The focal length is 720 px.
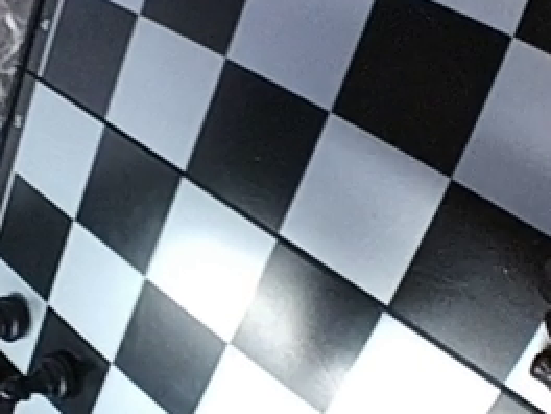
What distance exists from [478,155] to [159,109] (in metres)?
0.085

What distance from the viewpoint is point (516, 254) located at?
0.142 meters

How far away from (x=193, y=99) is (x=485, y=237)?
8.1 cm

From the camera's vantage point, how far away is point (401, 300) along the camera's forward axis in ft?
0.512

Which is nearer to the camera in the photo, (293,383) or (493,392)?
(493,392)

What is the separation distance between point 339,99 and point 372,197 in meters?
0.023

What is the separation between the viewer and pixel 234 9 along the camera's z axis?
170mm

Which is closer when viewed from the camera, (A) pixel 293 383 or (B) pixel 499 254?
(B) pixel 499 254

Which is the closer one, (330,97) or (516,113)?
(516,113)

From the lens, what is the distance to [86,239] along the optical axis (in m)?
0.205

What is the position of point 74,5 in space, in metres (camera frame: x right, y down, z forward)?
(-0.058, -0.060, 0.199)

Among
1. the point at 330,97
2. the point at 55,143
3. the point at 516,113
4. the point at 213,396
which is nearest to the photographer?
the point at 516,113

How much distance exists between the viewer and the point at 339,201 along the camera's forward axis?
16.2 centimetres

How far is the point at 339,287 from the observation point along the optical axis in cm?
16.4

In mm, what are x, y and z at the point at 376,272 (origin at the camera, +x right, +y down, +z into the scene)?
(23, 15, 159)

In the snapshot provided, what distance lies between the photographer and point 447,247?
0.149 m

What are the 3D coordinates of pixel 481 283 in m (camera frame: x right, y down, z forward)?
(0.043, 0.016, 0.146)

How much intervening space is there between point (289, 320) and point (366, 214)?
33mm

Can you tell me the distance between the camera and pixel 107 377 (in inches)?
8.13

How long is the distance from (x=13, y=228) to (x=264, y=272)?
0.097 m

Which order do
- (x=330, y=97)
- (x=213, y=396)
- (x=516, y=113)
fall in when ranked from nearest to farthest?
(x=516, y=113), (x=330, y=97), (x=213, y=396)

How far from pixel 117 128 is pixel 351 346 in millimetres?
87

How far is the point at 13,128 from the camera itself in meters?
0.219
